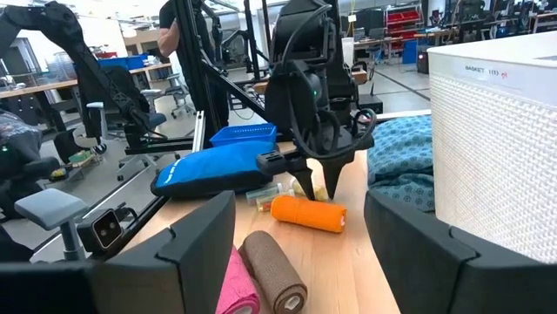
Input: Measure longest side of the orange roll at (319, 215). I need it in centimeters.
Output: It measures roughly 10.7 cm.
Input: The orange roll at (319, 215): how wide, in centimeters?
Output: The orange roll at (319, 215): about 3.4 cm.
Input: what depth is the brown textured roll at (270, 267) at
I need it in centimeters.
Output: It's 29.2 cm away.
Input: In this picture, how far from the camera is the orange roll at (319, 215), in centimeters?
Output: 38.1 cm.
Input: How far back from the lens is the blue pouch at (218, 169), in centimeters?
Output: I'd estimate 50.7 cm.
